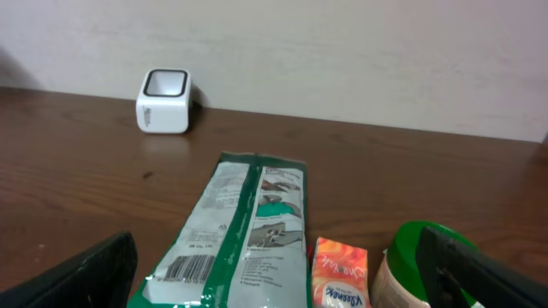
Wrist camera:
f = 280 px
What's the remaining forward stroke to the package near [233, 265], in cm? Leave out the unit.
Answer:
10.3
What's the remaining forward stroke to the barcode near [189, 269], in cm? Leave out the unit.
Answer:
9.8
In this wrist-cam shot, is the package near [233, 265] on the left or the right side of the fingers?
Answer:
left
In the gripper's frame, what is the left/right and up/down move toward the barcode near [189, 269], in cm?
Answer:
6.9 to the left, 11.4 down
